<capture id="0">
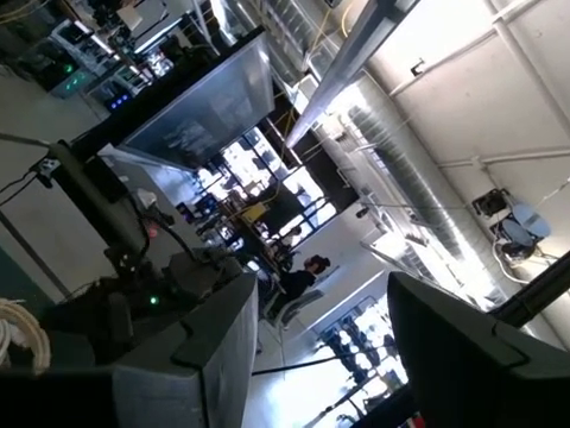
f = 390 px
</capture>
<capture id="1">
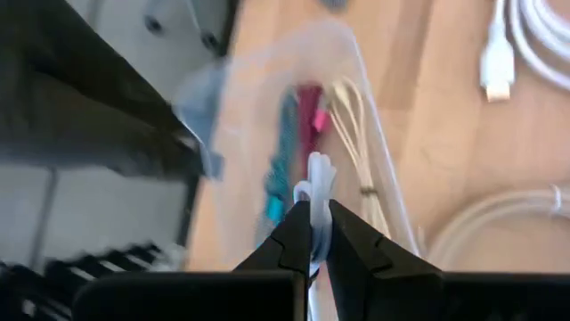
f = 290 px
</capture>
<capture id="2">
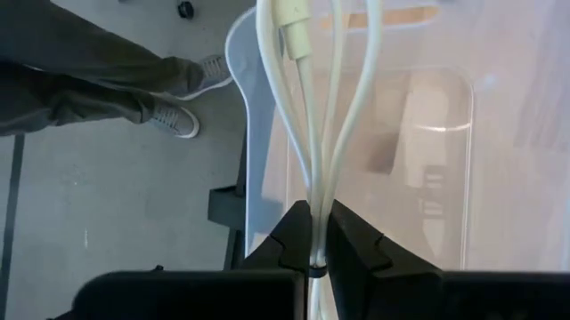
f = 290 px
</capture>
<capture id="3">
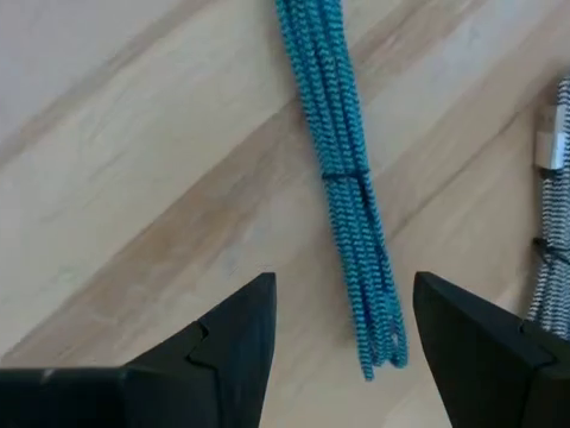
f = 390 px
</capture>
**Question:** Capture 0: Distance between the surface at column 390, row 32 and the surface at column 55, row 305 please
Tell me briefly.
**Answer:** Around 2.26 m, point to point.

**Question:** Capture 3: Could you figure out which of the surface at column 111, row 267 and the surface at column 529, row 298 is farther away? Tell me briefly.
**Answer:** The surface at column 529, row 298 is the more distant one.

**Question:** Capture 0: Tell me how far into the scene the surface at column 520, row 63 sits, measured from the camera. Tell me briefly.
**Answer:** About 2.50 m from the camera.

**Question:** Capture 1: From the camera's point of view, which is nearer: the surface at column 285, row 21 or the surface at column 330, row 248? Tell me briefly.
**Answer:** The surface at column 330, row 248 is closest.

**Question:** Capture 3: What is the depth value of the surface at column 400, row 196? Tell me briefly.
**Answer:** About 0.16 m from the camera.

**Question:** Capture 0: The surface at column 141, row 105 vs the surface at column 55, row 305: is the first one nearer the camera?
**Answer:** no

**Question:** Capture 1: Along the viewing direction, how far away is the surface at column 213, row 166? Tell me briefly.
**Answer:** The depth is 0.30 m.

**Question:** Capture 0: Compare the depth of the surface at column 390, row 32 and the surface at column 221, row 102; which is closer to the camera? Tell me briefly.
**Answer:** The surface at column 221, row 102, I think.

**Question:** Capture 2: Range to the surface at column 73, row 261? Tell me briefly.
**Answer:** It's about 1.43 m away.

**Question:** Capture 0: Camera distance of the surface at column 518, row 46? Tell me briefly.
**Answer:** That's 2.47 m.

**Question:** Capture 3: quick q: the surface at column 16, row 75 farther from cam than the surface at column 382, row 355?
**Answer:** no

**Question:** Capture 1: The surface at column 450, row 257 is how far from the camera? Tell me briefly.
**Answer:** About 0.20 m from the camera.

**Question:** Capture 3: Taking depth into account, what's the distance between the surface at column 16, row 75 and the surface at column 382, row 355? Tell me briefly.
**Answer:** About 0.15 m, straight-line.

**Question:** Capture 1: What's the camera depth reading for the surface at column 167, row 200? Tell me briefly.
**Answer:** The surface at column 167, row 200 sits about 1.38 m away.

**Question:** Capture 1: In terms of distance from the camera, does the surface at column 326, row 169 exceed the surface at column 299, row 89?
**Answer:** no

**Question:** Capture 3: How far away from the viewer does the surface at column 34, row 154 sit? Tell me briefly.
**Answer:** It's about 0.12 m away.

